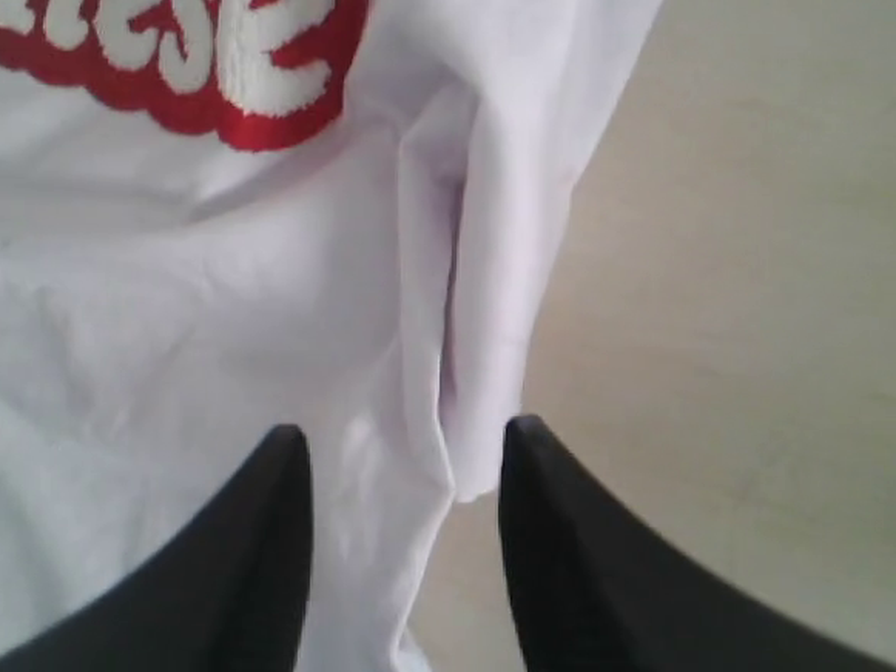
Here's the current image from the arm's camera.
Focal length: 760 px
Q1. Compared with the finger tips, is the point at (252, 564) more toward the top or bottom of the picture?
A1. Bottom

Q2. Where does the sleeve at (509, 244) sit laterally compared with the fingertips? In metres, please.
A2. 0.030 metres right

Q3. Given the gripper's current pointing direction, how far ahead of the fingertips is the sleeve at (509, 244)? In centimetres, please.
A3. Around 10.1 centimetres

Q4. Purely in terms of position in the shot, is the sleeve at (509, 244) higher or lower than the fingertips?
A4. Higher

